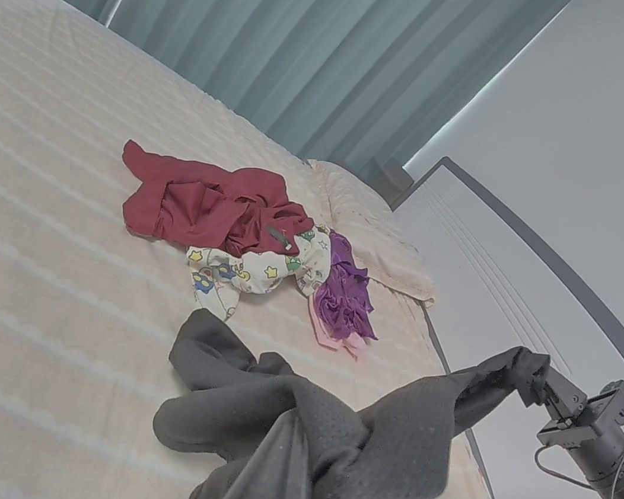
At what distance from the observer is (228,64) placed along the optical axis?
1393mm

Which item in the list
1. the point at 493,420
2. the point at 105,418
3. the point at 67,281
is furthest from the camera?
the point at 493,420

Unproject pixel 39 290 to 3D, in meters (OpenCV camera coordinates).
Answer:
(-0.316, 0.046, 0.284)

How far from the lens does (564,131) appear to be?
2.874 feet

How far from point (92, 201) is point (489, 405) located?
0.586m

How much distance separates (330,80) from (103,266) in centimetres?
146.1

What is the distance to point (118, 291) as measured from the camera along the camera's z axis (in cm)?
36.2

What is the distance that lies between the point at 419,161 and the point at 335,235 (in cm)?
114.6

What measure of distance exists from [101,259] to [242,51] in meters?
1.407

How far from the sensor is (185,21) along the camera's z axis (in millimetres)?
1250

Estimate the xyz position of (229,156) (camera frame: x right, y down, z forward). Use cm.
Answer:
(-24.4, -27.4, 87.2)

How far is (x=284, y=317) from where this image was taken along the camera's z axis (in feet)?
1.818

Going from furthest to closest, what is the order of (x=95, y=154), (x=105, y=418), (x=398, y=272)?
(x=398, y=272) → (x=95, y=154) → (x=105, y=418)

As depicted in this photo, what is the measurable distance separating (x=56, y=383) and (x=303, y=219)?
1.703 ft

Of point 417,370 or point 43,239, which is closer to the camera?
point 43,239

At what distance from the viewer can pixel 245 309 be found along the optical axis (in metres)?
0.502

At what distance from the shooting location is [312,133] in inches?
64.09

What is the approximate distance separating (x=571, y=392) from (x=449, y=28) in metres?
1.726

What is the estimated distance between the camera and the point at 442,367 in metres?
0.821

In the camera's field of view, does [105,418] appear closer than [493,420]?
Yes

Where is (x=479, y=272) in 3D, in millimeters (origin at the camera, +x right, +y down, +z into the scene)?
(526, 70, 892)

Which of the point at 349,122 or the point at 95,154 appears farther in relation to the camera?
the point at 349,122

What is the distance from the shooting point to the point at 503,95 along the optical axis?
4.164 ft
